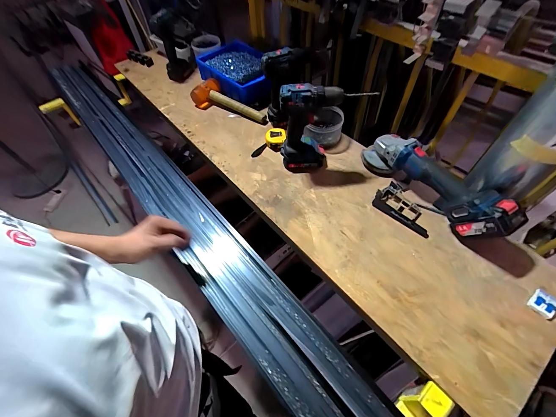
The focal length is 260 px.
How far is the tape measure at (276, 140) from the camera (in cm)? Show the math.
Opposite edges: (276, 128), (276, 152)
Real size across the view ≈ 7.4 cm
Size in the image = 152 - 128 = 24 px
Depth = focal length × real size / size in the image = 260 × 7.4 / 24 = 80.2 cm
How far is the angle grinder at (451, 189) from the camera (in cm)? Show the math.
Opposite edges: (361, 152), (518, 229)
Real size across the view ≈ 41.9 cm
Size in the image = √((518 - 361)² + (229 - 152)²) = 175 px
Depth = focal length × real size / size in the image = 260 × 41.9 / 175 = 62.3 cm
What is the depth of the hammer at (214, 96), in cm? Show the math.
Opposite edges: (190, 96), (266, 115)
Real size across the view ≈ 27.0 cm
Size in the image = √((266 - 190)² + (115 - 96)²) = 78 px
Depth = focal length × real size / size in the image = 260 × 27.0 / 78 = 90.0 cm
